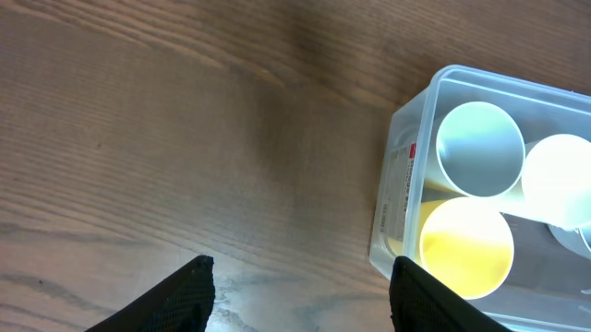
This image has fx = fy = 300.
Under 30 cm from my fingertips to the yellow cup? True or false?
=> true
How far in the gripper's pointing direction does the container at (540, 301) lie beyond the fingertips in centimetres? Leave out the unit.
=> 15.5
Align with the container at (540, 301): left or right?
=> right
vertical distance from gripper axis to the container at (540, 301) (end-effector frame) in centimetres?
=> 20.1 down
